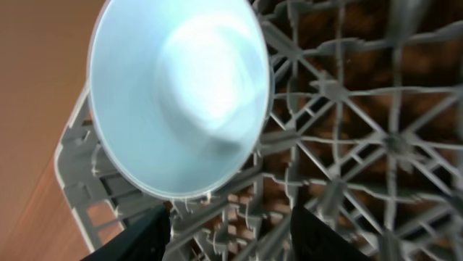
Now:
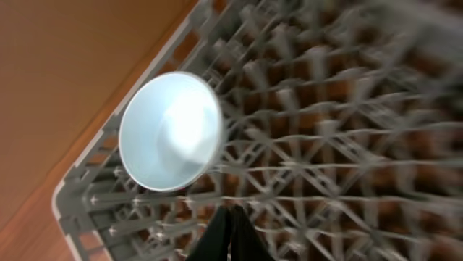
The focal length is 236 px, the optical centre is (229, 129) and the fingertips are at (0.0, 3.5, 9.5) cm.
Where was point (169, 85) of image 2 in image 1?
out of view
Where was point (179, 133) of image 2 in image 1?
[194, 82]
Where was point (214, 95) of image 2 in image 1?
[253, 14]
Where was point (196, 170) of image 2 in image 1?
[229, 154]
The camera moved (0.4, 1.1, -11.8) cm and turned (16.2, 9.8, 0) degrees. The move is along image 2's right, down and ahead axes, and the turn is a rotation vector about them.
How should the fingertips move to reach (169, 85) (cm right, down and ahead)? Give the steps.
Same point in image 1: out of view, so can't triangulate
Depth by eye ~ 25.0 cm
Right of the camera = (x - centre x) * depth / focal length = (169 - 229) * 25.0 / 236 = -6.4 cm
Down from the camera = (y - centre y) * depth / focal length = (85 - 129) * 25.0 / 236 = -4.7 cm
From the fingertips = (right, down, depth) - fingertips = (-6.4, -4.7, 25.0) - (0.0, 3.5, 9.5) = (-6.4, -8.2, 15.5) cm
Is that point where the fingertips would close? no
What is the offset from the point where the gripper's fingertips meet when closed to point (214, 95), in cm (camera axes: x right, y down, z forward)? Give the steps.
Same point in image 1: (253, 14)
Lens distortion: small
With the camera's turn undone = (253, 14) rotated by (-16.2, -9.8, 0) degrees = (212, 89)
Disparity in y = 89 - 95 = -6 px, too small to triangulate
Depth by eye ~ 21.8 cm
Right of the camera = (x - centre x) * depth / focal length = (214 - 229) * 21.8 / 236 = -1.4 cm
Down from the camera = (y - centre y) * depth / focal length = (95 - 129) * 21.8 / 236 = -3.1 cm
From the fingertips = (right, down, depth) - fingertips = (-1.4, -3.1, 21.8) - (0.0, 3.5, 9.5) = (-1.4, -6.6, 12.3) cm
Is that point where the fingertips would close? no
